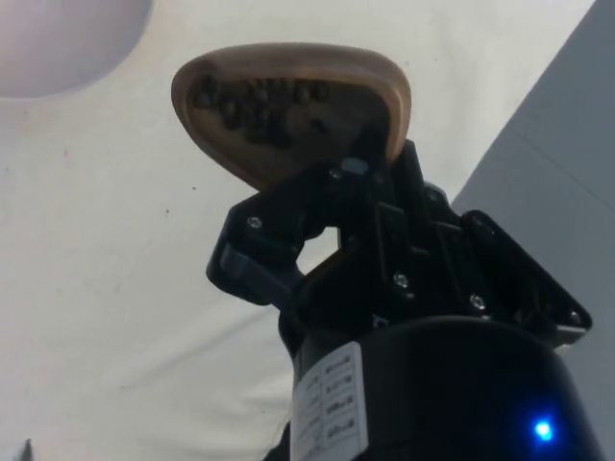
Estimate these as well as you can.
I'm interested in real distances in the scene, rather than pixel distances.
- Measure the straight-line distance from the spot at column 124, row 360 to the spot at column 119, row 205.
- approx. 21.0cm
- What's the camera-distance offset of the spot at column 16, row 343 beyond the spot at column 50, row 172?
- approx. 9.7cm
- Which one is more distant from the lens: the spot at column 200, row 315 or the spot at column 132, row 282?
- the spot at column 200, row 315
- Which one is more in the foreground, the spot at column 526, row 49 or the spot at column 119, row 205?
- the spot at column 119, row 205
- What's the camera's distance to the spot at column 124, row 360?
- approx. 58.8cm
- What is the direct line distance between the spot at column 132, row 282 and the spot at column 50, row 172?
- approx. 14.7cm
